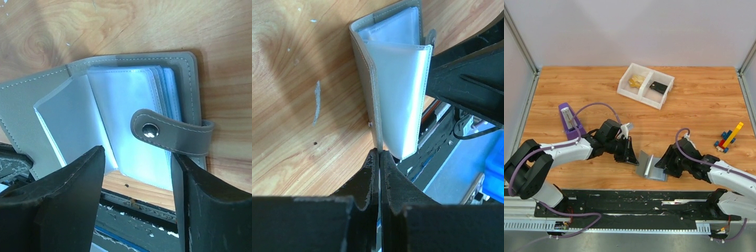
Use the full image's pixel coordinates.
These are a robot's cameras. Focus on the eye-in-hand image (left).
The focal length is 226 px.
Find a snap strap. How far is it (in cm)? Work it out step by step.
Location: (164, 131)
Opposite edges: (130, 126), (210, 141)
Apparent size = sqrt((210 - 130)**2 + (141 - 126)**2) = 81 px
Actual size ~ 4.6 cm
Depth = focal length * actual size / apparent size = 226 * 4.6 / 81 = 12.8 cm
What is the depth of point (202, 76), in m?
0.12
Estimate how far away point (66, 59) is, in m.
0.19
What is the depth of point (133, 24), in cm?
13.2
